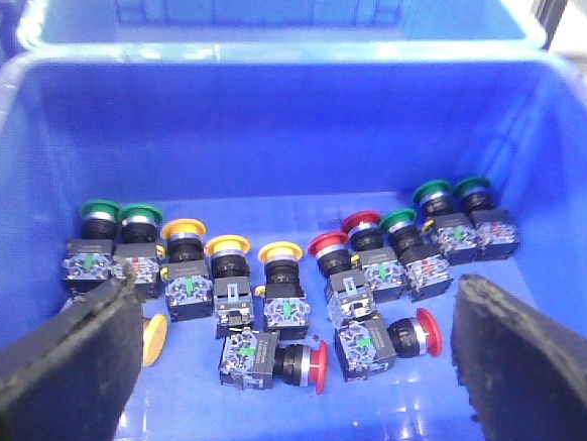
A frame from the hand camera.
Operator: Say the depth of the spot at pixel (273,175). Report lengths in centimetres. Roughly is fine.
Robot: 46 cm.
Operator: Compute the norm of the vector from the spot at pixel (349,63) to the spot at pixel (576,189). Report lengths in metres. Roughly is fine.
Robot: Looks like 0.20 m.
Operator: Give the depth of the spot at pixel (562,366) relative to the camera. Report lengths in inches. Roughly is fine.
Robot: Somewhere near 3 in.
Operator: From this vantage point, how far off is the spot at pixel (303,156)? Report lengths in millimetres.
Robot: Somewhere near 449 mm.
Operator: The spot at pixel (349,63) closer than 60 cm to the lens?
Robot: Yes
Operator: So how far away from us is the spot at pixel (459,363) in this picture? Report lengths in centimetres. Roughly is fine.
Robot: Approximately 10 cm.
